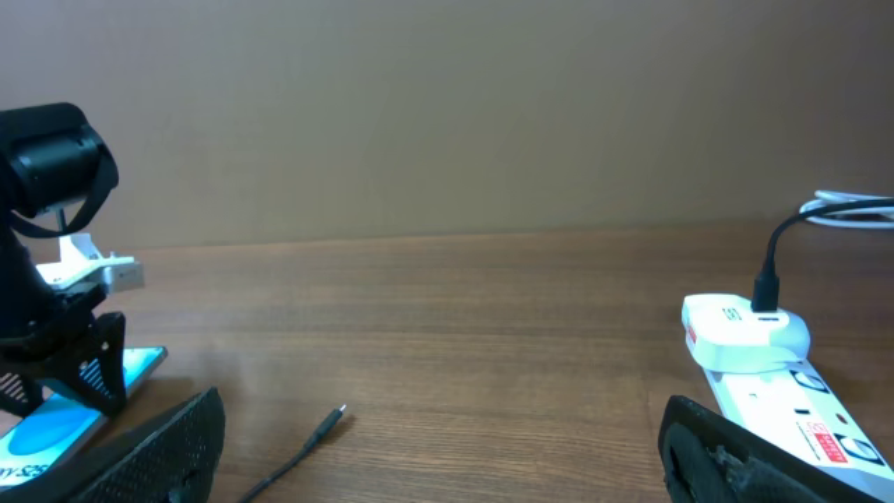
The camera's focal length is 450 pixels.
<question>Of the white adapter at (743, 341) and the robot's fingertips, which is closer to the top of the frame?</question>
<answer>The white adapter at (743, 341) is nearer the top of the frame than the robot's fingertips.</answer>
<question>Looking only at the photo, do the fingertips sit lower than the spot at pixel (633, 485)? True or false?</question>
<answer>False.</answer>
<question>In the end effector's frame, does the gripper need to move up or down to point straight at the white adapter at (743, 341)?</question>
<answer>The gripper should go down.</answer>
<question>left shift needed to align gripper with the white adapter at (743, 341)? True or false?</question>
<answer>false</answer>
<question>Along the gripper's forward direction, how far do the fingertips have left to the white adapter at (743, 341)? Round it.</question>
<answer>7 inches more.</answer>
